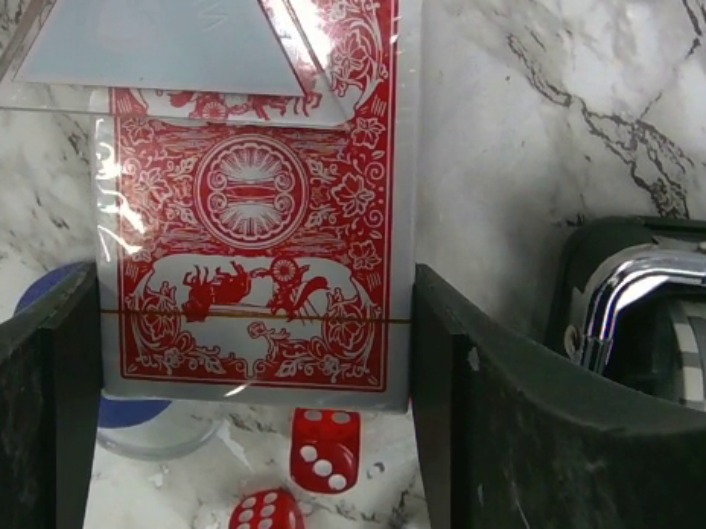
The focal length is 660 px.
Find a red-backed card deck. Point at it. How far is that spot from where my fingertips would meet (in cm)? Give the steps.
Where the fingertips would meet: at (262, 276), depth ≈ 14.9 cm
Red-backed card deck: at (256, 215), depth ≈ 12.7 cm
Ahead = object depth - fingertip depth = 12.7 - 14.9 = -2.2 cm
Right of the fingertips ≈ 0.0 cm
Down from the fingertips ≈ -1.4 cm
Distance = sqrt(ahead^2 + right^2 + down^2) = sqrt((-2.2)^2 + 0.0^2 + (-1.4)^2) = 2.6 cm
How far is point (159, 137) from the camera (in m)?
0.127
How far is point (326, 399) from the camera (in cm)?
13.1
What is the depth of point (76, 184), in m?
0.170
